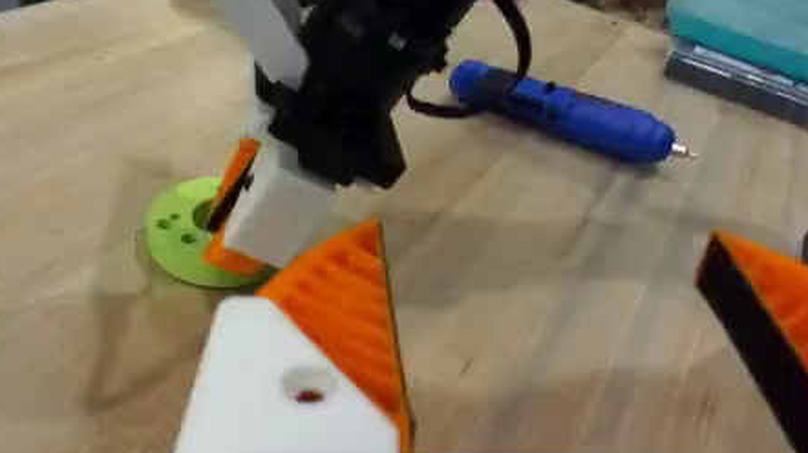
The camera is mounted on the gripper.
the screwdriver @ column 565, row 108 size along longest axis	20.9 cm
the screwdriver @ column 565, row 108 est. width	4.4 cm
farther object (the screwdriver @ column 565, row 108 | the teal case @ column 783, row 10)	the teal case
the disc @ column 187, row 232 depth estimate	38.6 cm
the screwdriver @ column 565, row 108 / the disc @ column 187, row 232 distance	35.2 cm
